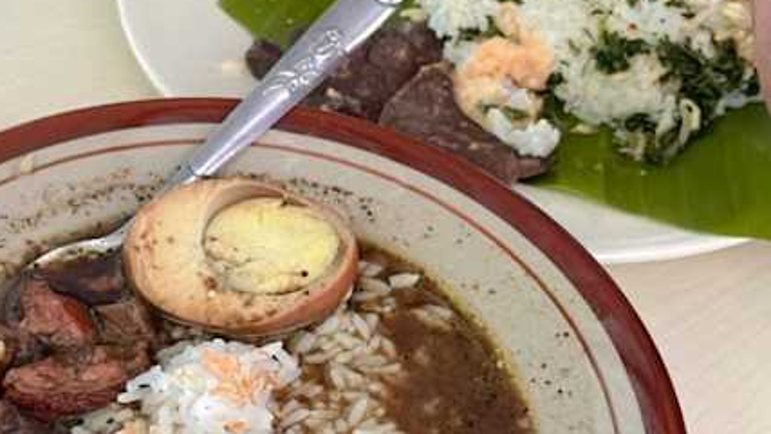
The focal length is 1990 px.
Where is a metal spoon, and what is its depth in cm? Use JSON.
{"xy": [275, 89], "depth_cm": 47.7}
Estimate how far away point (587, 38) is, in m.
0.533
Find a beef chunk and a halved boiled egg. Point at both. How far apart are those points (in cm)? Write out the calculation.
Beef chunk: at (363, 67), depth ~ 52.7 cm
Halved boiled egg: at (241, 257), depth ~ 44.7 cm
Difference in the image plane ~ 5.8 cm
Depth difference = 52.7 - 44.7 = 8.0 cm
Straight-line distance = sqrt(difference in the image plane**2 + depth difference**2) = sqrt(5.8**2 + 8.0**2) = 9.9 cm
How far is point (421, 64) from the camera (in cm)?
53.2
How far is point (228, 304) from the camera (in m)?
0.440
